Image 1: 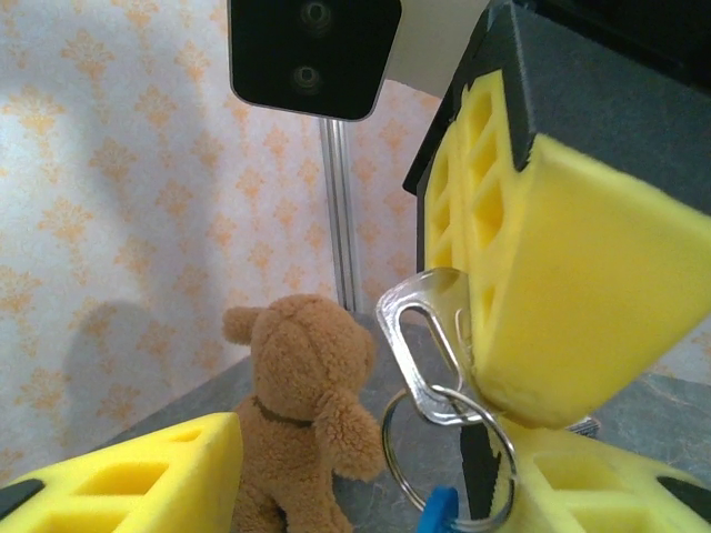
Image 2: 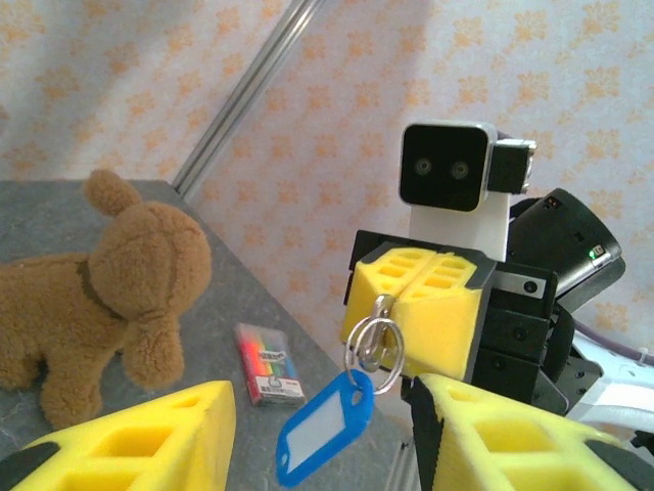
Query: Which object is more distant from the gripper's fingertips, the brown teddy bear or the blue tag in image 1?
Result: brown teddy bear
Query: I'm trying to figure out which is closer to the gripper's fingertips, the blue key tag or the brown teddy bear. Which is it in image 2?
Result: blue key tag
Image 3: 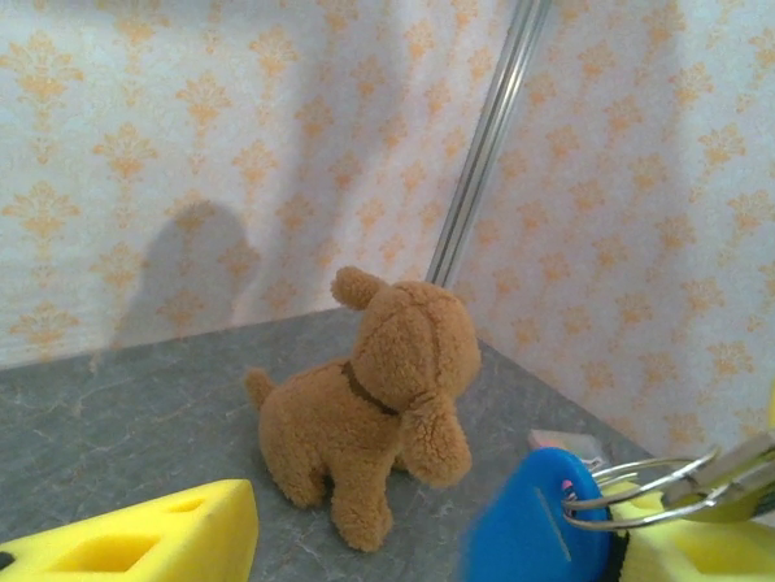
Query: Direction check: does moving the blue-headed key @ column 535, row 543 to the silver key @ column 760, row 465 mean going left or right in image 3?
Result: right
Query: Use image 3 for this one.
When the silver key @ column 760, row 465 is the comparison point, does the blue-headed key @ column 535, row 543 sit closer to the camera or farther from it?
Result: farther
